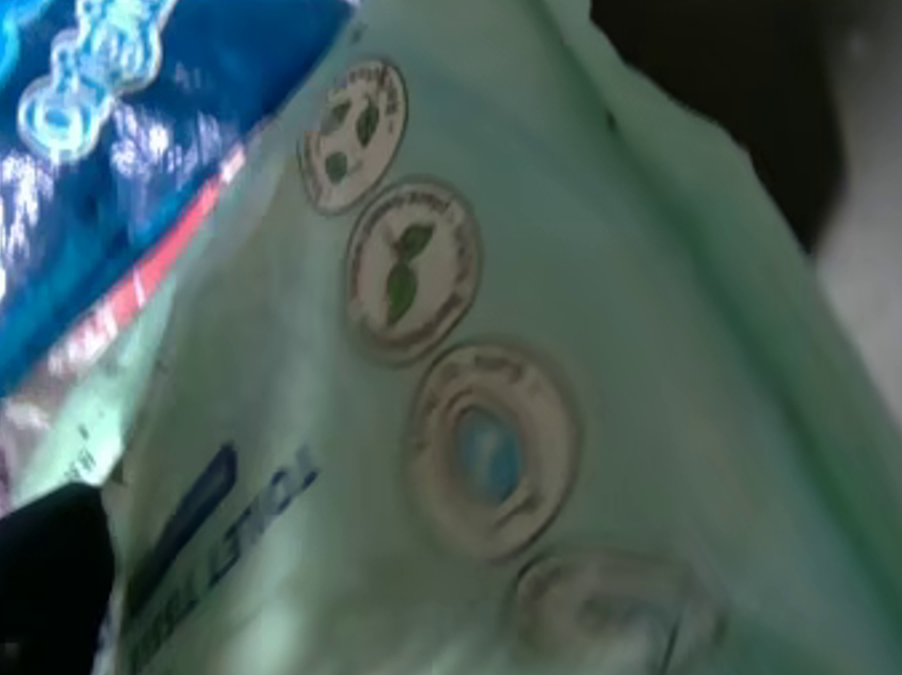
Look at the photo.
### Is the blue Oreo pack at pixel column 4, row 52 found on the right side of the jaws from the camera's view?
Nope

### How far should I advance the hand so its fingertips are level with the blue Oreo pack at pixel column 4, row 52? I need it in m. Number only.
0.030

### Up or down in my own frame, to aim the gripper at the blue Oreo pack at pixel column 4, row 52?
up

